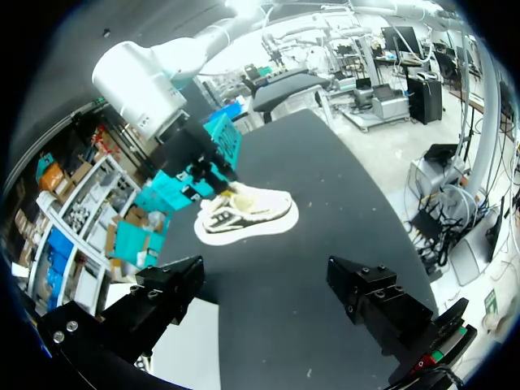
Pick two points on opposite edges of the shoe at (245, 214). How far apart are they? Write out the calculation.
Physical span: about 12.1 cm
Endpoints: (238, 182), (250, 237)
Span in the image = sqrt((250 - 238)^2 + (237 - 182)^2) = 56 px
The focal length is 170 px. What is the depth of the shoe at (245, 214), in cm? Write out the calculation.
Depth = focal length * physical span / span in the image = 170 * 12.1 / 56 = 36.7 cm
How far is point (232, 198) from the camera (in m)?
0.340
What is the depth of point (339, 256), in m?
0.256
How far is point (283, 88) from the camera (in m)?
1.389
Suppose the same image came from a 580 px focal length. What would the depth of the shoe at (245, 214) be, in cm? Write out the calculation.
Depth = focal length * physical span / span in the image = 580 * 12.1 / 56 = 125.3 cm
